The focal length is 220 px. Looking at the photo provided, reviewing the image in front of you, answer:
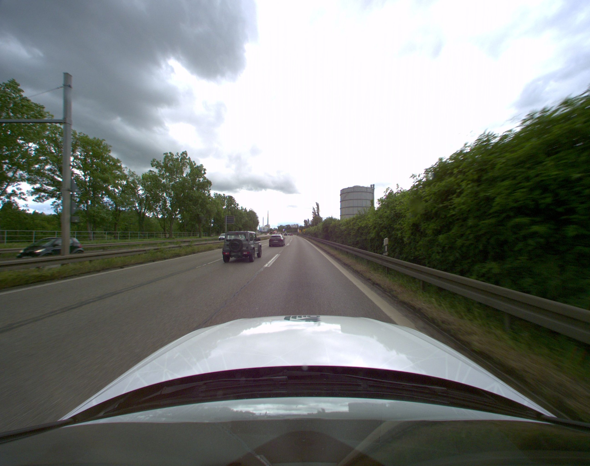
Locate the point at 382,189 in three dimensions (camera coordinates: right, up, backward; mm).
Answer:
(3008, 1525, -8018)

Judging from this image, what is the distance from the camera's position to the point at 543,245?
9.91 ft

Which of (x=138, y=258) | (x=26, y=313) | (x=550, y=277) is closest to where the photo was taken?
(x=550, y=277)

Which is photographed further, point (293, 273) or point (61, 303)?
point (293, 273)

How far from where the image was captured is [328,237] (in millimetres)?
26080

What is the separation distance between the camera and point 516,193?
3.20 m

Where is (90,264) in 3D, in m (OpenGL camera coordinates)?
(-8.82, -1.37, -9.36)

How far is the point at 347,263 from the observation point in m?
9.97

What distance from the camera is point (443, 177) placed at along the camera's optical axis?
4626 mm

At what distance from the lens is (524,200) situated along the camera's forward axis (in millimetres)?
2967

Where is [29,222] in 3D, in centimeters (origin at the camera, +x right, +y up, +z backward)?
(-3334, 114, -2727)

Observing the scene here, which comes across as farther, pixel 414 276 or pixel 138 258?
pixel 138 258

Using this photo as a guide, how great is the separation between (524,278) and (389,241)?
468 centimetres

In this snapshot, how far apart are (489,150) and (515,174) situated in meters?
1.02

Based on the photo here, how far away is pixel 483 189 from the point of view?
11.9 ft

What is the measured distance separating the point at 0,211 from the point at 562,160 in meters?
39.8

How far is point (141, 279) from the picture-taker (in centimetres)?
762

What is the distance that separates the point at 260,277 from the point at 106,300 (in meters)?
4.05

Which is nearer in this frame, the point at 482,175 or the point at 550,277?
the point at 550,277

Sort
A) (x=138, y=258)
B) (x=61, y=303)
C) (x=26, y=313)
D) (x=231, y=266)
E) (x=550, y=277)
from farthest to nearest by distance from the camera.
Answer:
1. (x=138, y=258)
2. (x=231, y=266)
3. (x=61, y=303)
4. (x=26, y=313)
5. (x=550, y=277)

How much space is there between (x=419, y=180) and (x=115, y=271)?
12024 millimetres

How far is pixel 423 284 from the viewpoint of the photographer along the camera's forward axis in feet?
17.3

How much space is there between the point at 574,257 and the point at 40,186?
131 ft
